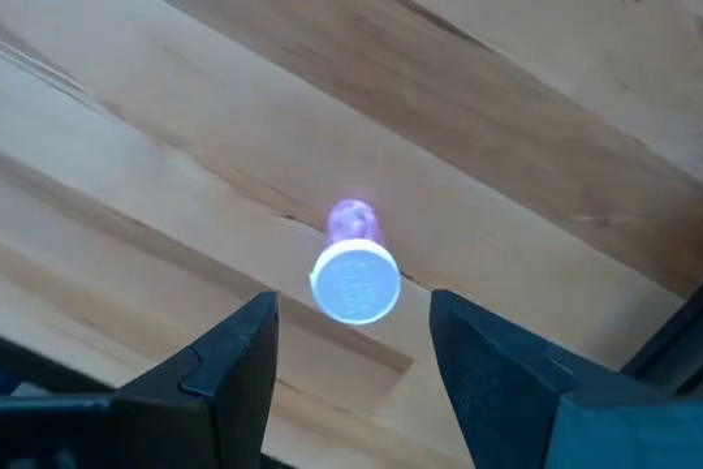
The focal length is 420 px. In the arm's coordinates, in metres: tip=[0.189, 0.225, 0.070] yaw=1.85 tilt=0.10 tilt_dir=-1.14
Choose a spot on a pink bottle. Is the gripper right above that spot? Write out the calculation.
Pink bottle: at (353, 269)
Going straight down, the gripper lands at: (363, 287)
Offset right in the image ~ -0.003 m
Offset up in the image ~ 0.005 m
Image right, in the arm's axes = (cos(yaw), sin(yaw)) = (cos(1.85), sin(1.85)) = (-0.276, 0.961)
Image up, in the arm's axes = (-sin(yaw), cos(yaw)) = (-0.961, -0.276)
Move = offset right * image right + offset up * image up = -0.003 * (-0.276, 0.961) + 0.005 * (-0.961, -0.276) = (-0.004, -0.004) m
Goal = tip + move = (0.189, 0.225) + (-0.004, -0.004) = (0.185, 0.221) m
Length of the move = sqrt((-0.004)**2 + (-0.004)**2) = 0.006 m
Lined up (within 0.02 m)? 0.006 < 0.02, so yes
